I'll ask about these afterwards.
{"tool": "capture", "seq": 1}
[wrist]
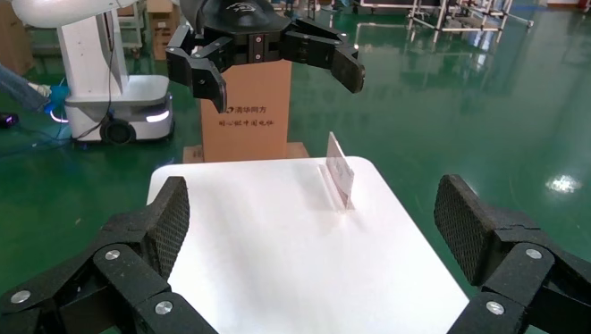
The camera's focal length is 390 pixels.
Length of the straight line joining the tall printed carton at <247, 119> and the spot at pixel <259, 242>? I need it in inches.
Approx. 45.3 inches
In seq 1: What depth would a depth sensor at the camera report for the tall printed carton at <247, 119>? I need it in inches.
Approx. 71.6 inches
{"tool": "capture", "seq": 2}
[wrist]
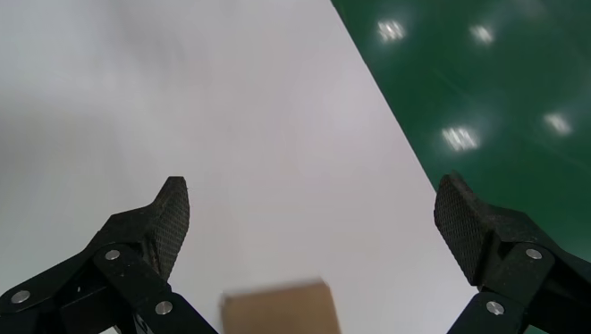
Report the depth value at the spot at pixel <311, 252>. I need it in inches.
Approx. 17.2 inches
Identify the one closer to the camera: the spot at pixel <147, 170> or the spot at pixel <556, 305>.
The spot at pixel <556, 305>
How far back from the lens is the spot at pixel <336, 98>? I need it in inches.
Approx. 22.2 inches
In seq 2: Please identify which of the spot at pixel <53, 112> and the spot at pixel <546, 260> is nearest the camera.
The spot at pixel <546, 260>
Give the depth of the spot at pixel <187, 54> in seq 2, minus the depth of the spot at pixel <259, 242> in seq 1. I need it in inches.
-7.3 inches
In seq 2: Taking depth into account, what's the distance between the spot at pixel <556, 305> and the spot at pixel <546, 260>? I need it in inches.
Approx. 0.5 inches
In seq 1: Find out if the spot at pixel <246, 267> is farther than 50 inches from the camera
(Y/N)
N
